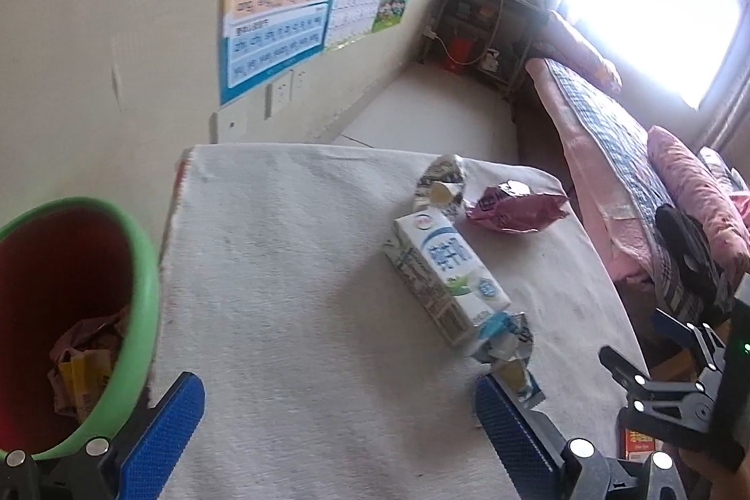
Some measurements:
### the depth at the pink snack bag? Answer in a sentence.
The range from the camera to the pink snack bag is 31.6 cm.

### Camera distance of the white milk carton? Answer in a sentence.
As far as I can tell, the white milk carton is 25.4 cm from the camera.

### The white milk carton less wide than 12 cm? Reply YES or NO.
YES

